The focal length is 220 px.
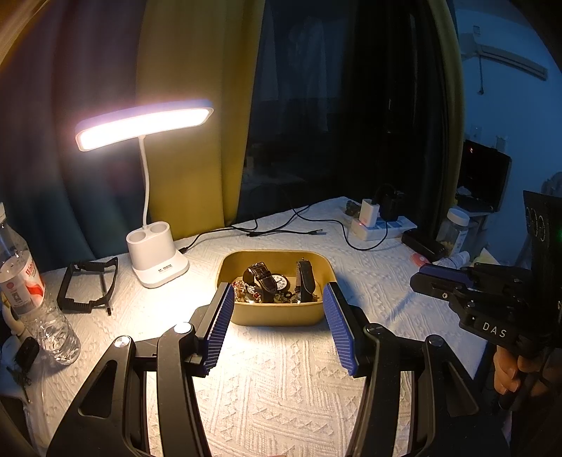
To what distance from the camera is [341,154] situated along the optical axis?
31.66 inches

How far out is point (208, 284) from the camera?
345mm

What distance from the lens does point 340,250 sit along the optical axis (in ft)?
1.49

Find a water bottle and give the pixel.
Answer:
(31, 292)

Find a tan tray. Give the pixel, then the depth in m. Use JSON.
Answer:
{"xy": [274, 315], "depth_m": 0.259}

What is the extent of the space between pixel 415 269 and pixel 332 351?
10.85 inches

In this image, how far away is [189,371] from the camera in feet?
0.20

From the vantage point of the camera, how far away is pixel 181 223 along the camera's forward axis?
44.3cm

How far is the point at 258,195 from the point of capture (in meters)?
0.57

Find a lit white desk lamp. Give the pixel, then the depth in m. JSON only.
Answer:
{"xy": [158, 259], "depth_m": 0.353}

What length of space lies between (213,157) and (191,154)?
0.04 meters

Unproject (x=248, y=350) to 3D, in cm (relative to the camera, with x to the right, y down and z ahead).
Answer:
(-3.9, 15.3, 24.3)

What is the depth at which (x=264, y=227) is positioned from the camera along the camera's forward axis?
0.53 meters

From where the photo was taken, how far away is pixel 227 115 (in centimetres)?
36.6

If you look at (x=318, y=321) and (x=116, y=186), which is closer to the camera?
(x=318, y=321)

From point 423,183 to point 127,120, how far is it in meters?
1.07

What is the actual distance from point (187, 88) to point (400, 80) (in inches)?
38.88

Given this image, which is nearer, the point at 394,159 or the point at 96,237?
the point at 96,237

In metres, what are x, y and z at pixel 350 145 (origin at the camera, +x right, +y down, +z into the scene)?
(0.312, -0.369, 0.856)

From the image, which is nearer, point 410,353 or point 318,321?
point 410,353
